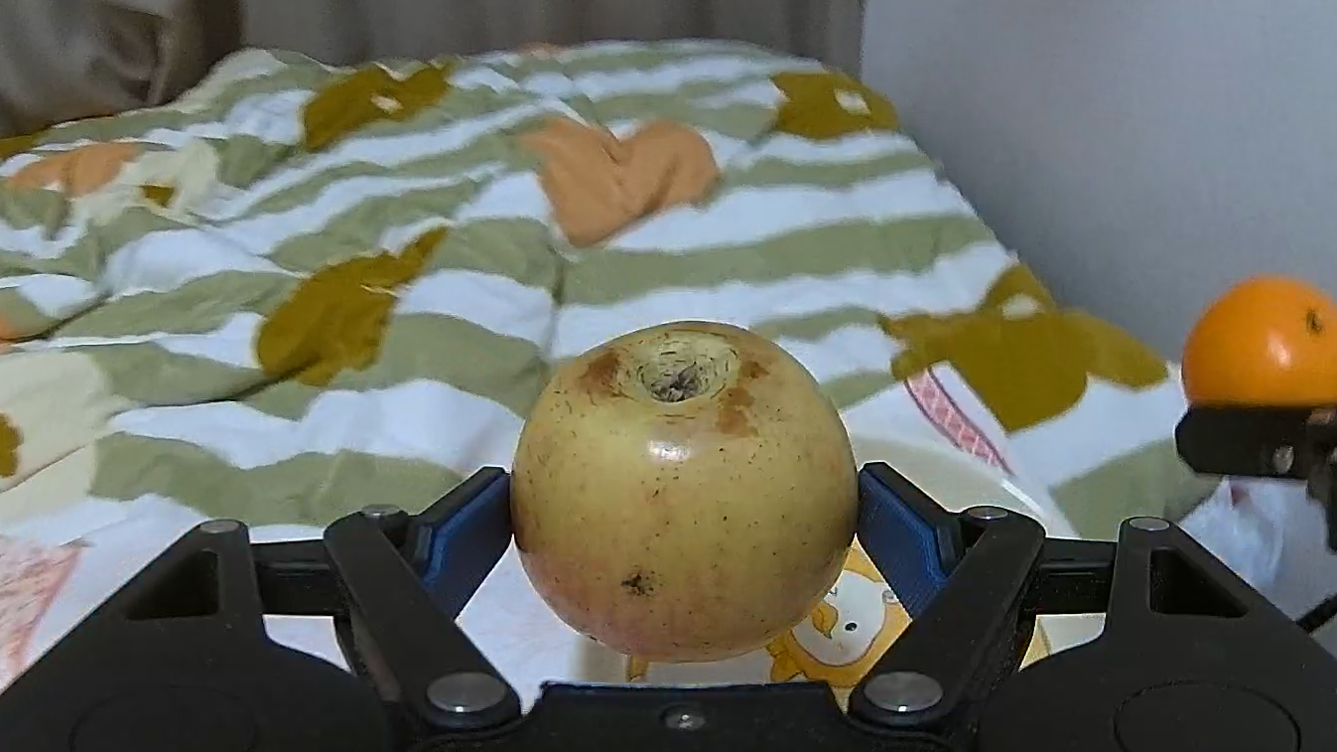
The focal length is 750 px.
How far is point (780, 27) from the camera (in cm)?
135.7
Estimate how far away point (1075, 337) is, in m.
0.514
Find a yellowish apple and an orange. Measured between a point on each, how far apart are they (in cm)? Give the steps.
Yellowish apple: pixel (682, 494), depth ≈ 11.8 cm
Orange: pixel (1271, 341), depth ≈ 14.5 cm
Offset across the image ≈ 15.0 cm
Depth offset = 14.5 - 11.8 = 2.7 cm
Total distance = √(offset across the image² + depth offset²) = √(15.0² + 2.7²) = 15.2 cm
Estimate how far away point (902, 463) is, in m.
0.295
